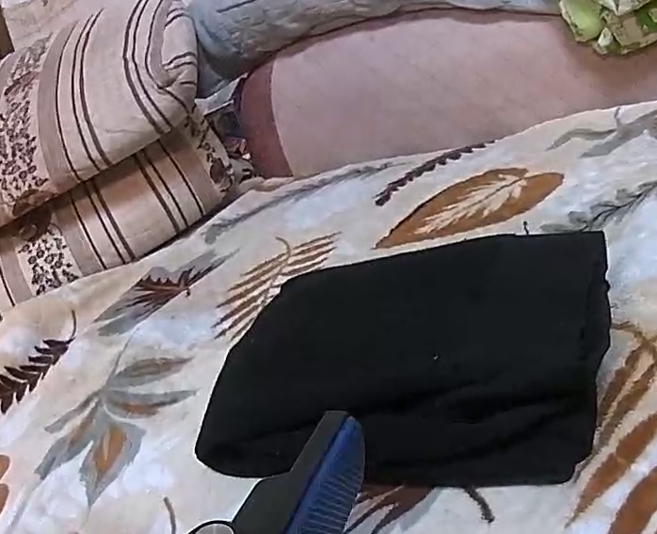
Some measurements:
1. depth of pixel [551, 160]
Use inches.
19.8
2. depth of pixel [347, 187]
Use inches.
24.9
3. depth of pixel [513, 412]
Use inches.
8.3
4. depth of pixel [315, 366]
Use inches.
11.0
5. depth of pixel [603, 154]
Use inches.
18.1
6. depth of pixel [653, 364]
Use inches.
8.5
